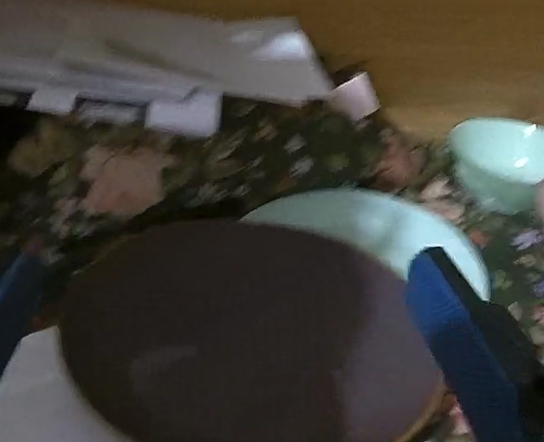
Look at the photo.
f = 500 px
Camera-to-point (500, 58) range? 18.5 inches
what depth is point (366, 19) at 17.0 inches
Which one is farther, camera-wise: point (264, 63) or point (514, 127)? Point (514, 127)
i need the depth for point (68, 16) 10.5 inches
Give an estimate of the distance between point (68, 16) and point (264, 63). 5.2 inches
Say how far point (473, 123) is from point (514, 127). 2.1 inches
